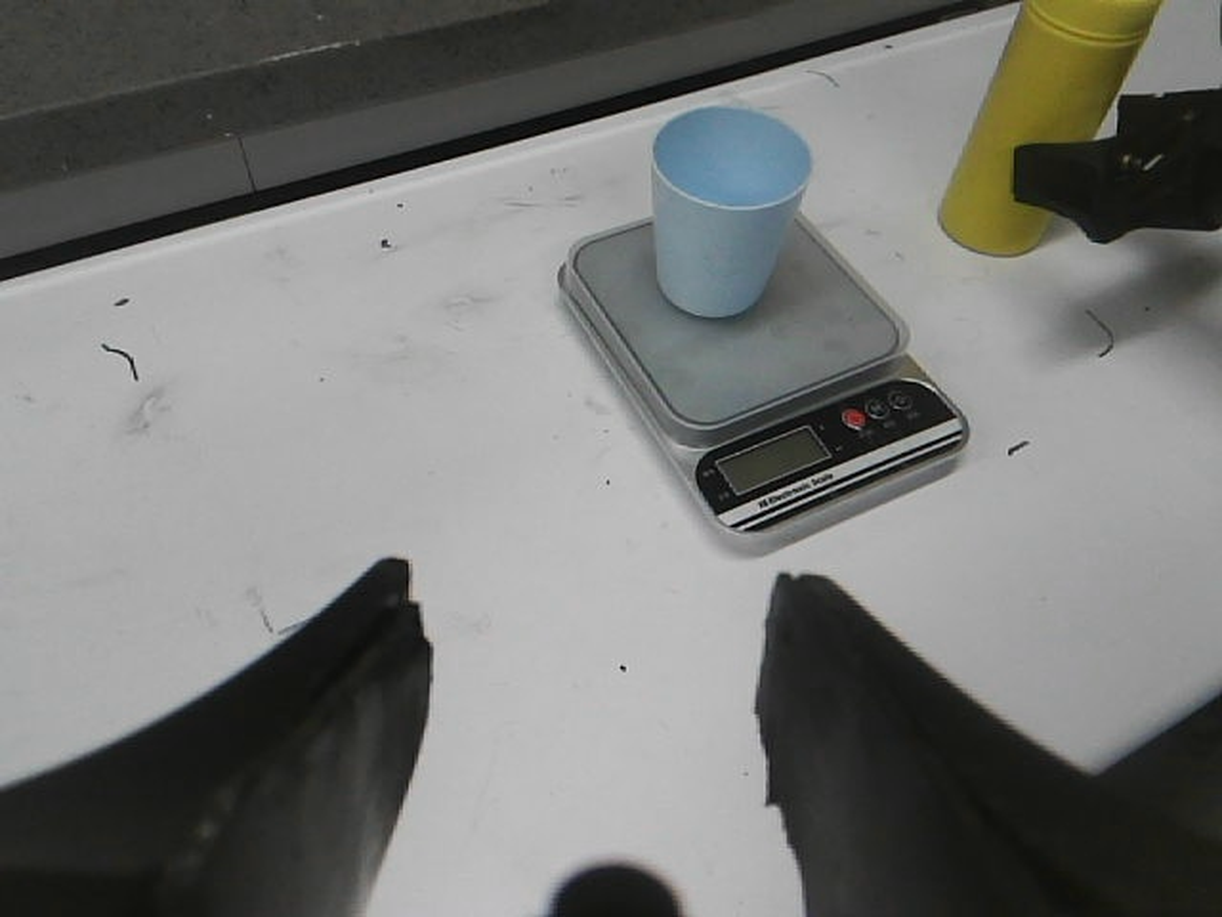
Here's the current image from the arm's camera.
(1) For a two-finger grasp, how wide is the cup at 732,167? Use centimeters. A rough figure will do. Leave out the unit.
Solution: 7
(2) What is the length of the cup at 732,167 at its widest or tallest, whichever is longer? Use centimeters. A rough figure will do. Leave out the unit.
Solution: 10
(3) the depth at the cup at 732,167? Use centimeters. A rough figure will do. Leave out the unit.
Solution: 47
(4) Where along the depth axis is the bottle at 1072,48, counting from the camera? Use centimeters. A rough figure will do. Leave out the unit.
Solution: 47
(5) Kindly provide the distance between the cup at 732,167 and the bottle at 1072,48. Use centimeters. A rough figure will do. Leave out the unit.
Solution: 18
